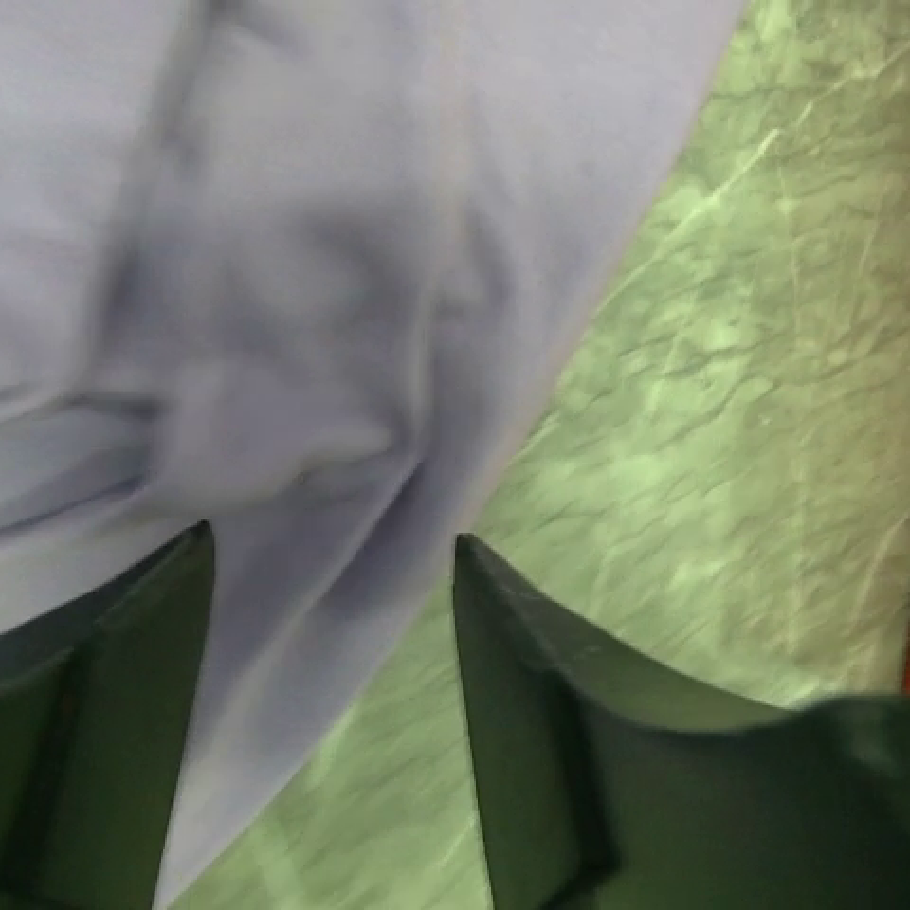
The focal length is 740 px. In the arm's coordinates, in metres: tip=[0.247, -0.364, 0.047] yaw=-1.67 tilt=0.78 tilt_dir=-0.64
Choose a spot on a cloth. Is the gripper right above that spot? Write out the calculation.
Cloth: at (122, 270)
Going straight down, the gripper lands at: (281, 509)
Offset right in the image ≈ -0.033 m
Offset up in the image ≈ 0.054 m
Image right, in the arm's axes = (cos(yaw), sin(yaw)) = (cos(-1.67), sin(-1.67)) = (-0.099, -0.995)
Image up, in the arm's axes = (-sin(yaw), cos(yaw)) = (0.995, -0.099)
Move = offset right · image right + offset up · image up = -0.033 · (-0.099, -0.995) + 0.054 · (0.995, -0.099) = (0.057, 0.027) m
Goal = tip + move = (0.247, -0.364) + (0.057, 0.027) = (0.304, -0.337) m
Length of the move = √(0.057² + 0.027²) = 0.063 m
Lined up (within 0.02 m)? 0.063 ≥ 0.02, so no
